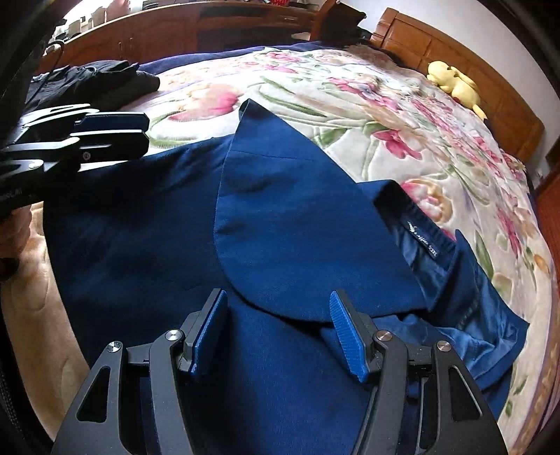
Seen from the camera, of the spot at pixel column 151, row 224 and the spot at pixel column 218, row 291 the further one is the spot at pixel column 151, row 224.
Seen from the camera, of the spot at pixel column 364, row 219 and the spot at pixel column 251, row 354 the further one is the spot at pixel column 364, row 219.
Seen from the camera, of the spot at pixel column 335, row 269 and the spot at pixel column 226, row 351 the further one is the spot at pixel column 335, row 269.
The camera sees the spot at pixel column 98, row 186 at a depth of 12.0 centimetres.
